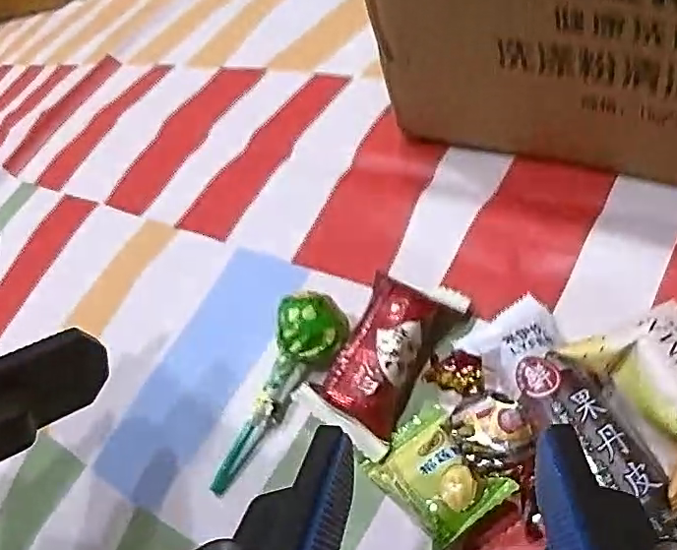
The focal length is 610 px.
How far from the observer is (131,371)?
0.780 ft

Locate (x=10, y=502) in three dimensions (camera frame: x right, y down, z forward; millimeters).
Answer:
(-142, 93, 216)

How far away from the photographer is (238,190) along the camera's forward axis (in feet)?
0.928

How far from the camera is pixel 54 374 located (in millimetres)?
119

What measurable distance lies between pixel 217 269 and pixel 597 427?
0.166 meters

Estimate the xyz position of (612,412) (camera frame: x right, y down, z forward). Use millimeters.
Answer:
(76, 39, 155)

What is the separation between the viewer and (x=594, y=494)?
8.9cm

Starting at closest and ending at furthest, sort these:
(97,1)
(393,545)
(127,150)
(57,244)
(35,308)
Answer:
(393,545) → (35,308) → (57,244) → (127,150) → (97,1)

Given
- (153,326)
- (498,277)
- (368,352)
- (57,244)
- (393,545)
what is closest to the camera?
(393,545)

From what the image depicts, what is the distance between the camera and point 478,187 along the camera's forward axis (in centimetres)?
24.0

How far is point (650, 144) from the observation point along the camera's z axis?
19.8 centimetres

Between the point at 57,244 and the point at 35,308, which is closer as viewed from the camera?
the point at 35,308

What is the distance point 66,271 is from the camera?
0.290m

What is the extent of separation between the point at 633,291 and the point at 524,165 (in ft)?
0.245

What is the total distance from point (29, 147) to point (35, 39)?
9.31 inches

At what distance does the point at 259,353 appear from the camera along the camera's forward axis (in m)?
0.223

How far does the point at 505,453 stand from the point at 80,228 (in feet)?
0.817

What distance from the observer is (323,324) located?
19.8 cm

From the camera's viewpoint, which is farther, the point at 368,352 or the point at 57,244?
the point at 57,244

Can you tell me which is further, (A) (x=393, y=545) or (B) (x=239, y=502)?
(B) (x=239, y=502)

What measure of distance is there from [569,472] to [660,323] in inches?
2.95

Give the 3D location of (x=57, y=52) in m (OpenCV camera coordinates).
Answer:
(-0.268, -0.201, 0.495)

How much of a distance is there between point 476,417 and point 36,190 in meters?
0.309
